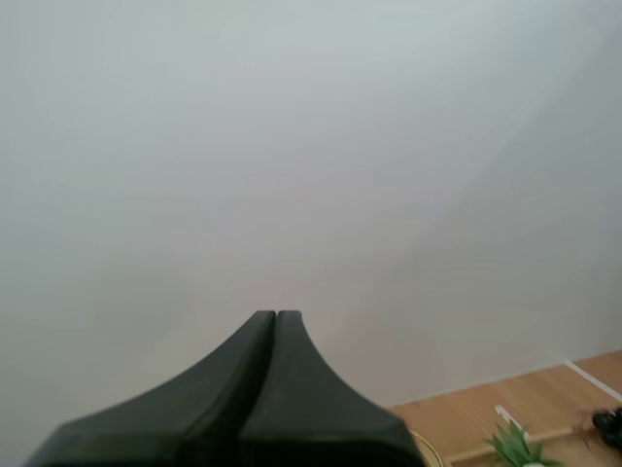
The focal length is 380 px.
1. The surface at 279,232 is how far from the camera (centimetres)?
Estimated at 54.6 cm.
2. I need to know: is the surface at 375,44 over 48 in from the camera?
no
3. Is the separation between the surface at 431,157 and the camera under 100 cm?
yes
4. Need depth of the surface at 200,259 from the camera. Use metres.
Close to 0.540 m.
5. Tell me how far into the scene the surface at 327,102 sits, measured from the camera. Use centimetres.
Maybe 51.9 cm.
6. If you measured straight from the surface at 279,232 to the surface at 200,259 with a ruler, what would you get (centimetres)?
About 11.8 cm, straight-line.
